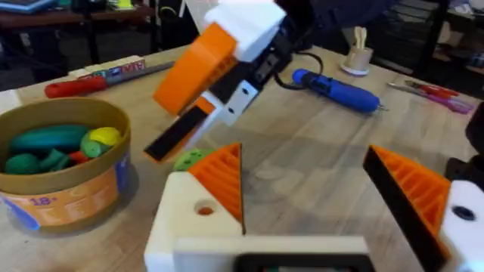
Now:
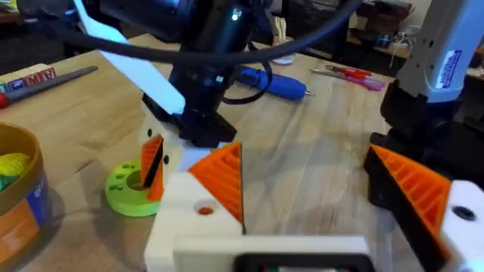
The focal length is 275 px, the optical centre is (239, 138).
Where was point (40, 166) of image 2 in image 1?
[128, 141]
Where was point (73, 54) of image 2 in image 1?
[158, 51]
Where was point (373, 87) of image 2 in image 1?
[459, 108]
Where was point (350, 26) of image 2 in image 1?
[439, 41]
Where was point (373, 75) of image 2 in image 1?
[460, 95]
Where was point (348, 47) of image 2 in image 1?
[434, 63]
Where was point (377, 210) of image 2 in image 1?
hidden
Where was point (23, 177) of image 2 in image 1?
[116, 147]
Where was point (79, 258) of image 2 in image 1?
[145, 226]
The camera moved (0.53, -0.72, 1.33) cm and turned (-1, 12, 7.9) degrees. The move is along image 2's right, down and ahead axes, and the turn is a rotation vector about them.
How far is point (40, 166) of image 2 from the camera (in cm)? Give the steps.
In image 1: (128, 141)
Lens distortion: small
Without the rotation = (128, 141) rotated by (1, -12, -7.9) degrees = (55, 158)
Disparity in x = 55 - 40 = 15 px
Pixels from centre = 55 - 239 = -184 px
Depth = (focal length · move right - pixels from centre · move ahead) / disparity = (275 · 0.53 - (-184) · 1.33) / 15 = (145.75 - (-244.72)) / 15 = 390.47 / 15 = 26.0 cm
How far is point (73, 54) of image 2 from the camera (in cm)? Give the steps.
In image 1: (158, 51)
Lens distortion: small
Without the rotation = (158, 51) rotated by (1, -12, -7.9) degrees = (76, 54)
Disparity in x = 76 - 73 = 3 px, too small to triangulate
Depth ≈ 250.5 cm
